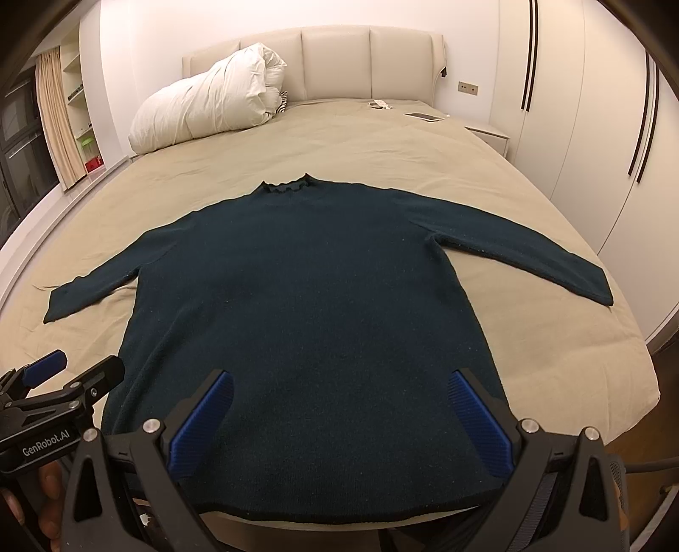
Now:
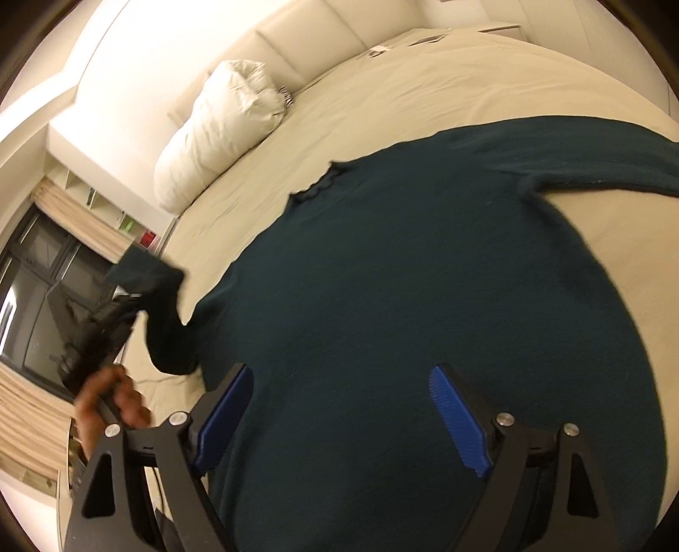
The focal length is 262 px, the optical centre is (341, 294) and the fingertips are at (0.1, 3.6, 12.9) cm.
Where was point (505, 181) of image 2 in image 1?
[419, 231]
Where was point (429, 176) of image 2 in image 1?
[372, 212]
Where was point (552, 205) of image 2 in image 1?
[444, 253]
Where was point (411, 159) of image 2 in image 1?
[363, 198]
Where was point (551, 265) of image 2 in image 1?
[430, 281]
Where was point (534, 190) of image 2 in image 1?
[436, 241]
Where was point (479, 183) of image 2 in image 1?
[402, 227]
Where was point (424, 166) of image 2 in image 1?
[371, 204]
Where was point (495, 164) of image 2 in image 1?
[417, 221]
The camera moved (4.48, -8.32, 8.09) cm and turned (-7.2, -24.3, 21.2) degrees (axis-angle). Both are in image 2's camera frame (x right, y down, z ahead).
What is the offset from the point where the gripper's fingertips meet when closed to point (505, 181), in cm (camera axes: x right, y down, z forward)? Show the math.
In image 1: (419, 231)
Lens distortion: too large to triangulate
Depth by eye ≈ 18.5 cm
Right of the camera ≈ 14.7 cm
Down from the camera ≈ -10.1 cm
From the fingertips = (right, down, depth) - fingertips = (14.7, -10.1, 18.5) - (0.1, 3.6, 12.9) = (14.6, -13.7, 5.6) cm
Would closing now pinch that exact spot? no
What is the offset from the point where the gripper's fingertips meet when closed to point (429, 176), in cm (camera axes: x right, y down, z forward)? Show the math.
In image 1: (372, 212)
Lens distortion: too large to triangulate
Depth by eye ≈ 24.4 cm
Right of the camera ≈ 9.2 cm
Down from the camera ≈ -12.4 cm
From the fingertips = (right, down, depth) - fingertips = (9.2, -12.4, 24.4) - (0.1, 3.6, 12.9) = (9.1, -16.0, 11.5) cm
Would closing now pinch that exact spot? no
